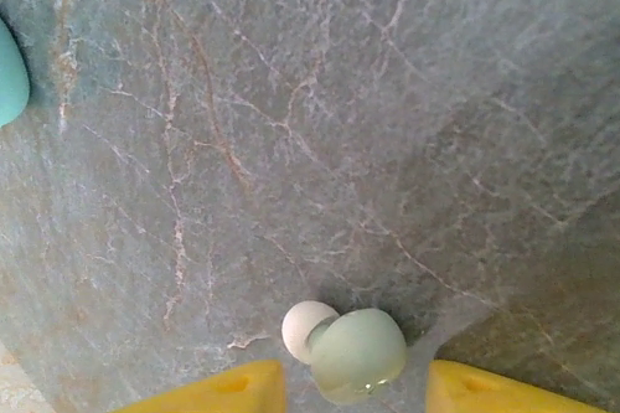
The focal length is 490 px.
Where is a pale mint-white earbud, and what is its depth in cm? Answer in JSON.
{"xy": [354, 351], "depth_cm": 8.3}
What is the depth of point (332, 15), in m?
0.07
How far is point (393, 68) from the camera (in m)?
0.07
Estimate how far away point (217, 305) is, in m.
0.13
